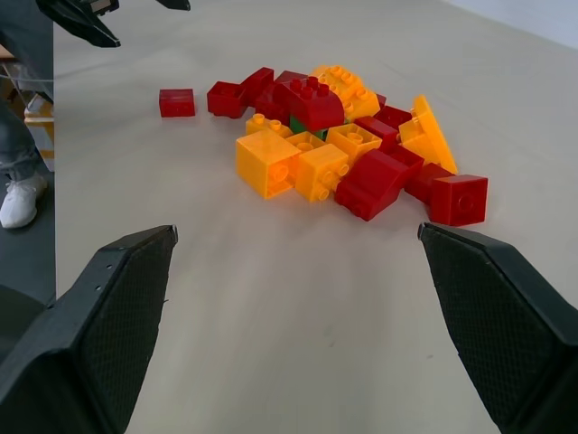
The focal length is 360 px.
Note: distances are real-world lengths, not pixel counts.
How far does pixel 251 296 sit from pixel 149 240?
4.47 inches

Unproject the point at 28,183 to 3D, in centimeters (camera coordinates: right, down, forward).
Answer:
(-81.4, -10.1, 112.6)

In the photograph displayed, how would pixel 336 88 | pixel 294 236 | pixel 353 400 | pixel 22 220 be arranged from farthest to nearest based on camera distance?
pixel 22 220 > pixel 336 88 > pixel 294 236 > pixel 353 400

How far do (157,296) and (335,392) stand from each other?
10.4 cm

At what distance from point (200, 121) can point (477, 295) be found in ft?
0.954

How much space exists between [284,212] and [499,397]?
0.181 m

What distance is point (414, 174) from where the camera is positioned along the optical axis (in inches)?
10.08

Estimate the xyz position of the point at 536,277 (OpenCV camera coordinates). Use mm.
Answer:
(48, 12, 67)

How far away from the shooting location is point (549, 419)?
0.194ft

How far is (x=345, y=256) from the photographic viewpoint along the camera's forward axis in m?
0.215

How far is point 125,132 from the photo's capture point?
30.1cm

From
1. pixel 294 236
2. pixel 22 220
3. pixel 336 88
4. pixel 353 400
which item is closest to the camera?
pixel 353 400

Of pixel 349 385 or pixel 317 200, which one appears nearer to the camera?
pixel 349 385

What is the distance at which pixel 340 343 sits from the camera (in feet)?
0.565

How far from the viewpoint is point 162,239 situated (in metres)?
0.091

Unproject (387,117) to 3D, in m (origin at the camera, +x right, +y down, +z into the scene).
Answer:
(0.090, -0.084, 0.307)

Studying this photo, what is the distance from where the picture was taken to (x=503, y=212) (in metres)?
0.251

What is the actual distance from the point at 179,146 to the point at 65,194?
3.57 inches

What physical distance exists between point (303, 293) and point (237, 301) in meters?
0.036

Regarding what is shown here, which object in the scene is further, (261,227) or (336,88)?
(336,88)

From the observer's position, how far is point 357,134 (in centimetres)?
27.2

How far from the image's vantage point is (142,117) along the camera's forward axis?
1.044ft
